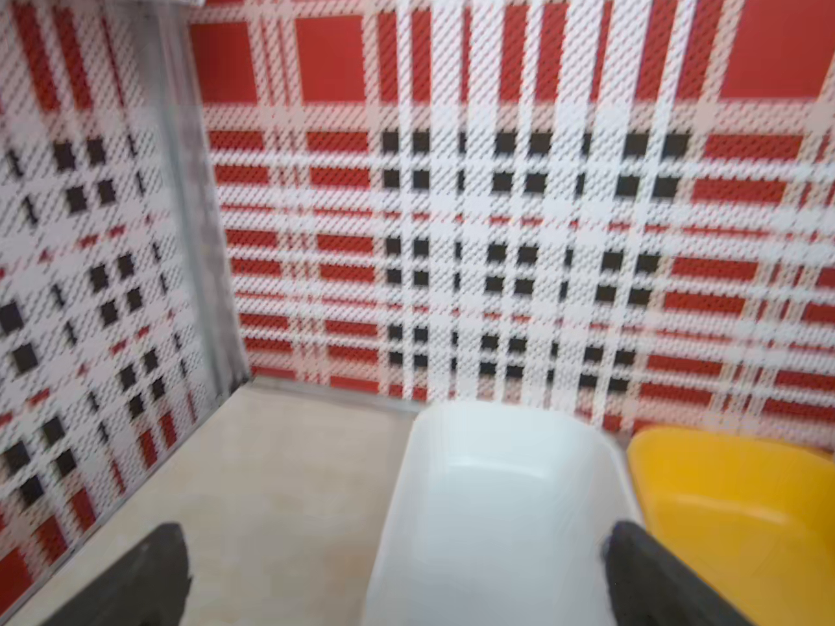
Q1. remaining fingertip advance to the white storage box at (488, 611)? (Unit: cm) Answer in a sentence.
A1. The axial distance from the jaws to the white storage box is 11.0 cm.

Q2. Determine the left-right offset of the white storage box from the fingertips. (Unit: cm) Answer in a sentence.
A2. The arm's lateral step to align the jaws with the white storage box is 6.6 cm right.

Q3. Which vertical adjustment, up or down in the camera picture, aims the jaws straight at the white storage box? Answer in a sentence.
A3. In my own camera frame, to point at the white storage box I have to go down.

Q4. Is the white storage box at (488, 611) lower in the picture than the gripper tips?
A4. Yes.

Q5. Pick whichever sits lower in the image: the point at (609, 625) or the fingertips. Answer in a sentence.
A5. The point at (609, 625) is lower in the image.

